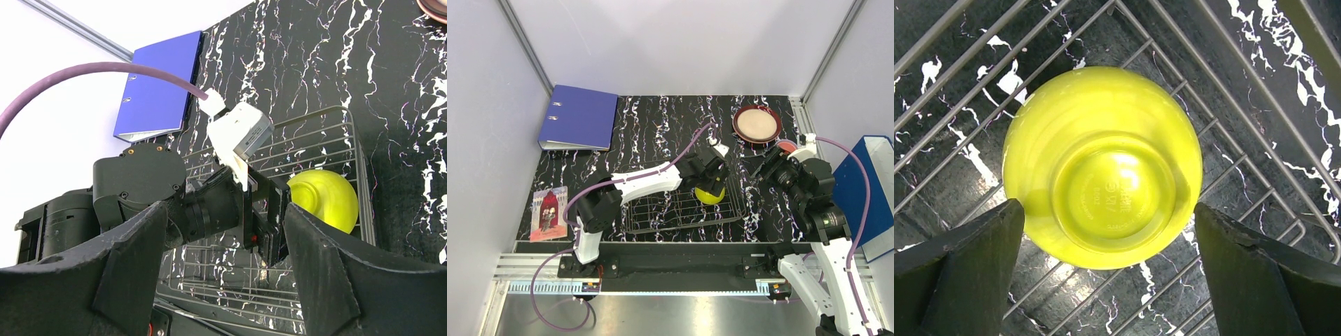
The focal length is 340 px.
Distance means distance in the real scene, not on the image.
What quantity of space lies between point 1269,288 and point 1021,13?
0.627 ft

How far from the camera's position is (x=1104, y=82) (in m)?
0.150

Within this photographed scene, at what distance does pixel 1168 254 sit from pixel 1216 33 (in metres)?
0.153

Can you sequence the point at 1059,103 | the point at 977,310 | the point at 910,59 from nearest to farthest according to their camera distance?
the point at 977,310, the point at 910,59, the point at 1059,103

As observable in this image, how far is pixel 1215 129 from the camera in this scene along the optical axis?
22.8 cm

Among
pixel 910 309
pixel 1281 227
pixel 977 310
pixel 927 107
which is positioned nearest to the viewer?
pixel 910 309

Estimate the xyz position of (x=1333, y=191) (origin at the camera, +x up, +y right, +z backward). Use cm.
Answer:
(-1.1, 10.2, -15.8)

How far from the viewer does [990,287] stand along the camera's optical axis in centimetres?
10.9

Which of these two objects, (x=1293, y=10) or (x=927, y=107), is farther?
(x=927, y=107)

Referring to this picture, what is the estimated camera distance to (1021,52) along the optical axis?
20.0 centimetres

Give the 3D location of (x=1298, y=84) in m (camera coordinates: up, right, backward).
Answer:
(0.057, 0.123, -0.228)

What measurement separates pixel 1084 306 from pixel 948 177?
129mm

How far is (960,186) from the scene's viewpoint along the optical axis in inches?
8.36

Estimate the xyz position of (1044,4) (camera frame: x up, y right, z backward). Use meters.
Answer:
(0.097, -0.043, -0.197)

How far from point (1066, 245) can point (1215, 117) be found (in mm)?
116

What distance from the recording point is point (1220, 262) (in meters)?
0.116

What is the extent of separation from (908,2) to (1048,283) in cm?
19.4

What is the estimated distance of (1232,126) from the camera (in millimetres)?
228

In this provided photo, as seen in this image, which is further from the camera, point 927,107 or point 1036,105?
point 927,107

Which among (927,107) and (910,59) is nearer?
(910,59)

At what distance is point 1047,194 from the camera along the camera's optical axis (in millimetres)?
144

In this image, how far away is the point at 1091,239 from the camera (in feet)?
0.465

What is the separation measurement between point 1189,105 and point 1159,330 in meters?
0.168
